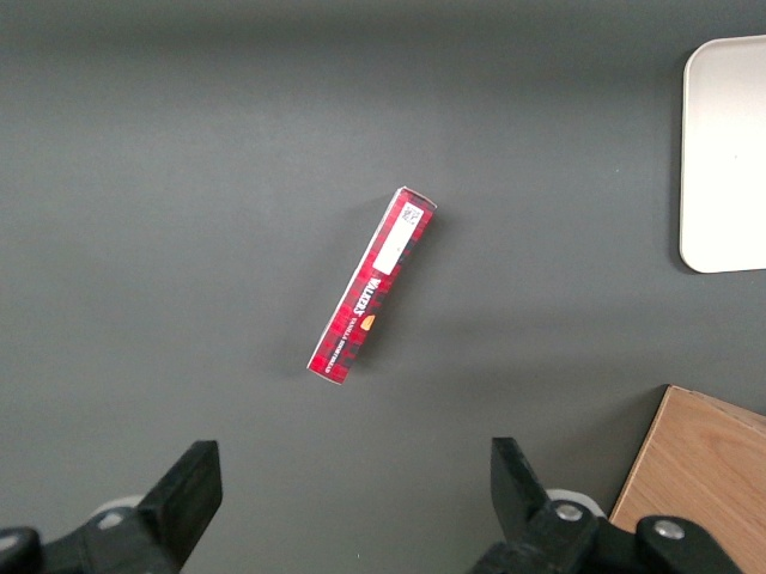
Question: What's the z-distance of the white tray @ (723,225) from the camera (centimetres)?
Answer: I'd say 55.3 centimetres.

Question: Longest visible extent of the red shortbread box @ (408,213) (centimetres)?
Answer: Maybe 21.5 centimetres.

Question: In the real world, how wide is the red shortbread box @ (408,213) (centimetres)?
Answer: roughly 4.0 centimetres

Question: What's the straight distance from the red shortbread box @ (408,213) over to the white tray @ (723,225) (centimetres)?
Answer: Around 39.4 centimetres, point to point.

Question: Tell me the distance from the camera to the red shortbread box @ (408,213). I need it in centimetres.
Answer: About 45.8 centimetres.

